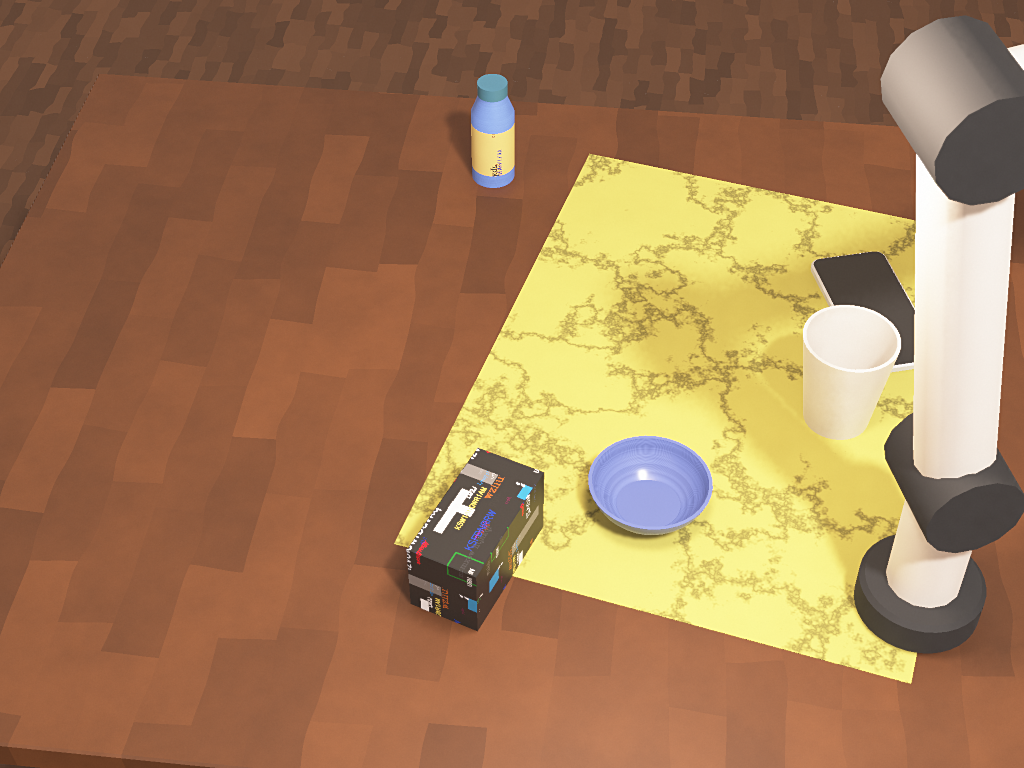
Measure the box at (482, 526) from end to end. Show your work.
Actual size: about 13.8 cm
Endpoints: (429, 611), (521, 464)
Apparent size = sqrt((521 - 429)^2 + (611 - 464)^2) = 173 px
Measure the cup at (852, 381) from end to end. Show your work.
Actual size: about 11.4 cm
Endpoints: (852, 306), (852, 437)
Apparent size = 437 - 306 = 131 px
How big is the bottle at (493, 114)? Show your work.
Actual size: about 12.0 cm
Endpoints: (493, 74), (493, 187)
Apparent size = 187 - 74 = 113 px
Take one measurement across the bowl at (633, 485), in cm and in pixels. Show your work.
Actual size: about 10.2 cm
Endpoints: (589, 485), (712, 485)
Apparent size = 712 - 589 = 123 px
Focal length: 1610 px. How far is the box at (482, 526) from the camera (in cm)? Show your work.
Distance from the camera = focal length * actual size / apparent size = 1610 * 13.8 / 173 = 128.4 cm
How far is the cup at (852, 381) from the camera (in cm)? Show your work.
Distance from the camera = focal length * actual size / apparent size = 1610 * 11.4 / 131 = 140.1 cm
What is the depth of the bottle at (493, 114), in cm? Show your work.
Distance from the camera = focal length * actual size / apparent size = 1610 * 12.0 / 113 = 171.0 cm
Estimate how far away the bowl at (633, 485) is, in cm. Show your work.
Distance from the camera = focal length * actual size / apparent size = 1610 * 10.2 / 123 = 133.5 cm
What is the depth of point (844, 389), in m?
1.346
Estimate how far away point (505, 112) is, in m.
1.594
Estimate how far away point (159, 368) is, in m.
1.466
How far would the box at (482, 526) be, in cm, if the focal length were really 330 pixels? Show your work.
Distance from the camera = focal length * actual size / apparent size = 330 * 13.8 / 173 = 26.3 cm
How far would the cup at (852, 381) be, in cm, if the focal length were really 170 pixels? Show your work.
Distance from the camera = focal length * actual size / apparent size = 170 * 11.4 / 131 = 14.8 cm
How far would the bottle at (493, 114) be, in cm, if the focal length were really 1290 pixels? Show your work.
Distance from the camera = focal length * actual size / apparent size = 1290 * 12.0 / 113 = 137.0 cm
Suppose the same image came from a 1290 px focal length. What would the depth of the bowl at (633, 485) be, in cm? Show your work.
Distance from the camera = focal length * actual size / apparent size = 1290 * 10.2 / 123 = 107.0 cm
